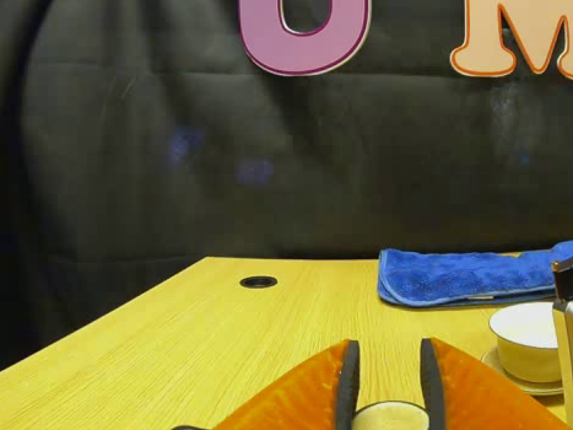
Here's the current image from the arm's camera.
Q1. If I drew a straight line from pixel x=129, y=334 to pixel x=119, y=122, how long would it be in m? Leave out the unit.
A1. 0.435

Q2. Estimate how far from the lens pixel x=207, y=63 is. Use m. Leave out the unit.
A2. 0.629

Q3. What's the distance between pixel x=54, y=176 and pixel x=169, y=148 in m? Leave out the unit.
A3. 0.226

Q4. Report the depth value at pixel x=54, y=176. Use m. Leave out the unit.
A4. 0.608

